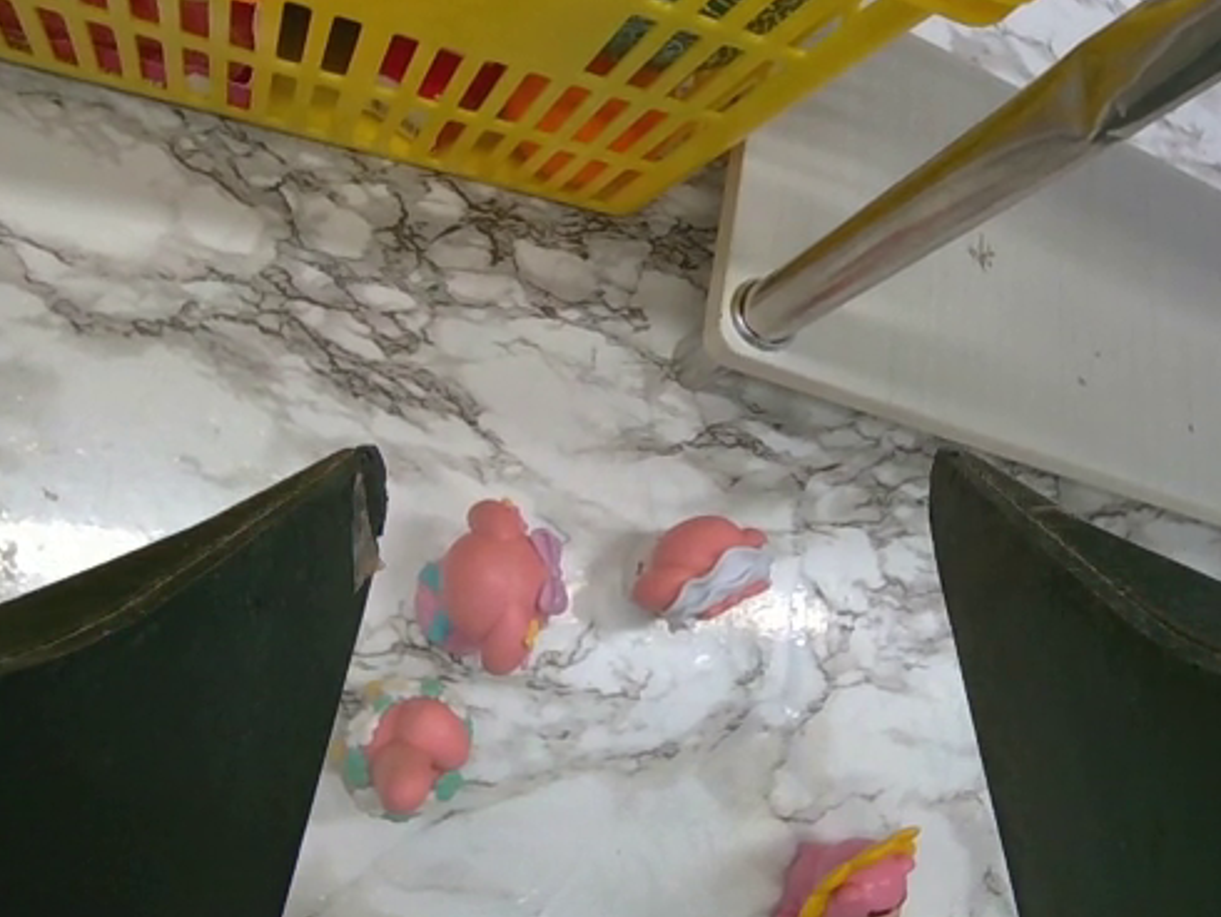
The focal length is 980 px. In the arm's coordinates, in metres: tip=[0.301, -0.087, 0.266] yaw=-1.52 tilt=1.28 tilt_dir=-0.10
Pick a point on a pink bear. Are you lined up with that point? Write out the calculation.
Pink bear: pixel (484, 601)
Going straight down, the gripper lands at: (372, 625)
Offset right in the image ≈ 0.027 m
Offset up in the image ≈ 0.005 m
Image right, in the arm's axes = (cos(yaw), sin(yaw)) = (cos(-1.52), sin(-1.52)) = (0.051, -0.999)
Image up, in the arm's axes = (-sin(yaw), cos(yaw)) = (0.999, 0.051)
Move = offset right × image right + offset up × image up = 0.027 × (0.051, -0.999) + 0.005 × (0.999, 0.051) = (0.006, -0.027) m
Target = tip + move = (0.301, -0.087) + (0.006, -0.027) = (0.307, -0.114) m
Length of the move = √(0.006² + (-0.027)²) = 0.028 m
Lined up (within 0.02 m)? 0.028 ≥ 0.02, so no
